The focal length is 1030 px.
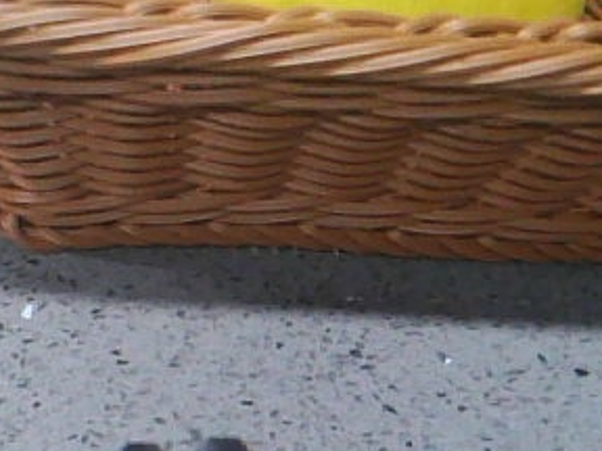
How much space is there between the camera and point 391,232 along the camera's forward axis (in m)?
0.235

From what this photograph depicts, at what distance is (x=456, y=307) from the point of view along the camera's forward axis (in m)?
0.231

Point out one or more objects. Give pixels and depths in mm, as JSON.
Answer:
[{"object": "brown basket", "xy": [348, 124], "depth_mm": 198}]

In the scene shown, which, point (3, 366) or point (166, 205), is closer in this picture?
point (3, 366)

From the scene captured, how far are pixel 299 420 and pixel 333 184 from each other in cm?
5.2

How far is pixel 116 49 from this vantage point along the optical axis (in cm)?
17.3

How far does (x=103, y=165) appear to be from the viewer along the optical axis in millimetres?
207

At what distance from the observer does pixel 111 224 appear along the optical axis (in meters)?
0.225

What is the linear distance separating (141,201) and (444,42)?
0.073 metres

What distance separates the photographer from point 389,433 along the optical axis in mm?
194

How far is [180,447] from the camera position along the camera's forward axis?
182 millimetres

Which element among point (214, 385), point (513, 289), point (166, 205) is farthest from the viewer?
point (513, 289)

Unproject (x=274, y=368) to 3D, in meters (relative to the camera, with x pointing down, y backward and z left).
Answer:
(0.029, -0.205, 0.005)

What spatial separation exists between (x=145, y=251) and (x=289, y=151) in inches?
1.91

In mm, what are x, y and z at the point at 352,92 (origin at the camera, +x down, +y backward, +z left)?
(-24, -189, -9)

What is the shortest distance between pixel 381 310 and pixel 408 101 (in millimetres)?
54

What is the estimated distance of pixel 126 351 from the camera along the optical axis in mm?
204

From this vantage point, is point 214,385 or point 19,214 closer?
point 214,385
